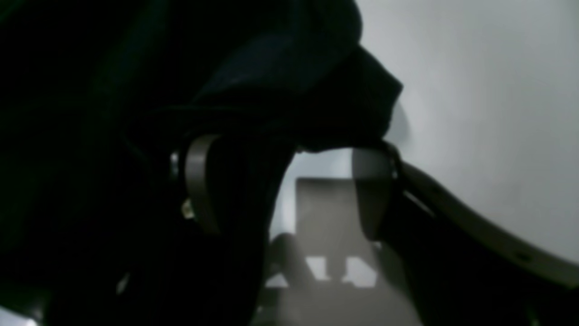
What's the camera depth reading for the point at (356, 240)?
It's about 11.4 cm away.
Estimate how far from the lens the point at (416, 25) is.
Somewhere near 10.0 cm.
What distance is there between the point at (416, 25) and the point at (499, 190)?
Roughly 8.4 cm.
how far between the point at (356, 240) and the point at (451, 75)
Approximately 8.2 cm.
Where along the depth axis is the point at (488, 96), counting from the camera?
It's 10.7 cm away.
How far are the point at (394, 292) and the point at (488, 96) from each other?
They're about 9.9 cm apart.
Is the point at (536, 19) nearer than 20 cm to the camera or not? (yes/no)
yes
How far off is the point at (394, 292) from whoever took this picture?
The depth is 11.9 cm.
